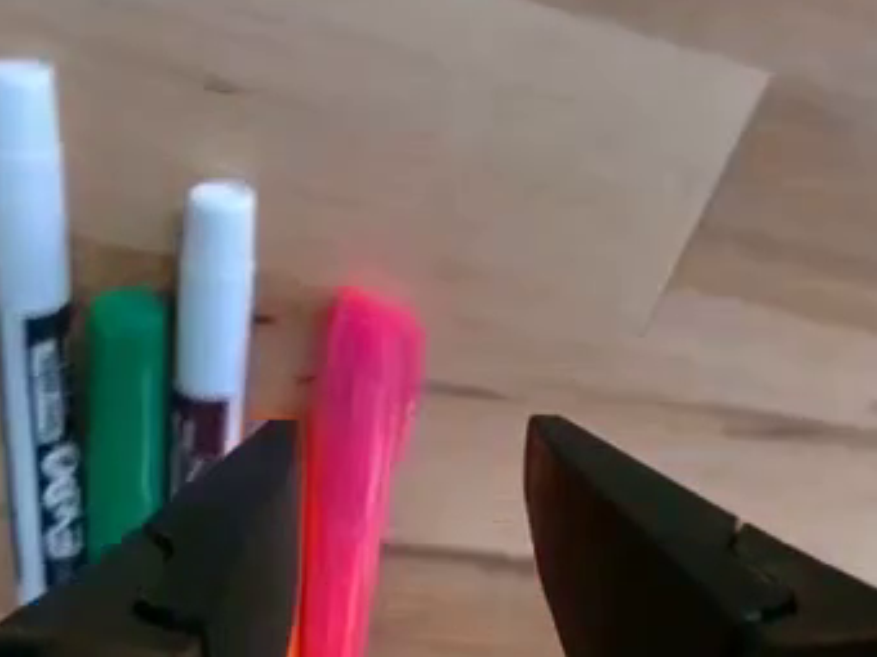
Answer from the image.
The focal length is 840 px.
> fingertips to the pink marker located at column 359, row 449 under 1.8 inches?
yes
